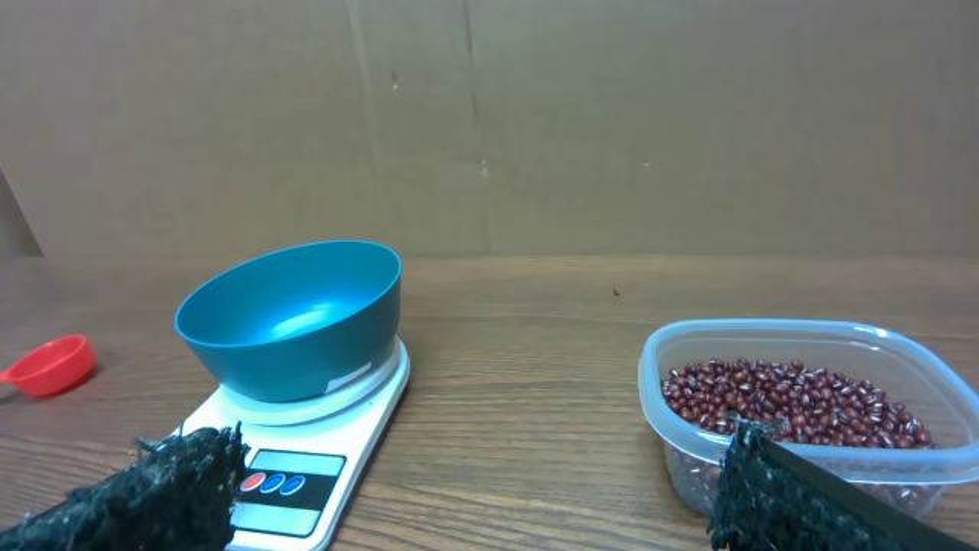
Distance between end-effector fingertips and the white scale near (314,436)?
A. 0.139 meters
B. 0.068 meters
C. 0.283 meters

C

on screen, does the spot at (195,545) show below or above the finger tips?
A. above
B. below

B

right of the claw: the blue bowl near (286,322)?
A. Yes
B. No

B

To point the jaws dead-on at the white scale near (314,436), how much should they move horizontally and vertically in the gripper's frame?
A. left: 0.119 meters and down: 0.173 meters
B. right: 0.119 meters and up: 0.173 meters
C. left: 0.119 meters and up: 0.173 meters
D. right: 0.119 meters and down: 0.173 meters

A

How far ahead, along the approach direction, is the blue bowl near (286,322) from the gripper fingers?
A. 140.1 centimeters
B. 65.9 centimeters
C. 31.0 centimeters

C

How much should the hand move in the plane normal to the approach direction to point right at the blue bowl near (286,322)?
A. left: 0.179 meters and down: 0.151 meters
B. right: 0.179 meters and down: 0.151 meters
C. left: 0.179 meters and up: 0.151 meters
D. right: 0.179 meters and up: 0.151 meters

A

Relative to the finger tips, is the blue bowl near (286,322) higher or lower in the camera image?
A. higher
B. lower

A

